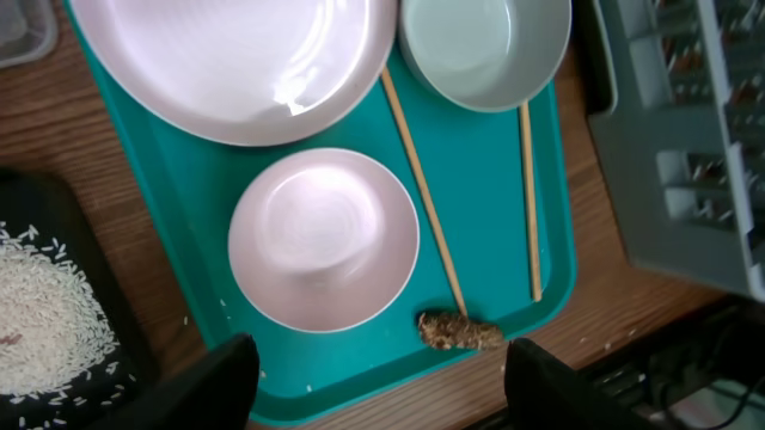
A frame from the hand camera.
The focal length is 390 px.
Assuming grippers parked at each side edge of the image and the closer one picks things up, will the left gripper pick up the teal tray @ (195, 173)? yes
For someone facing the lens head-on, which arm, right or left, would have to reach across their body to touch the dish rack @ (673, 49)? right
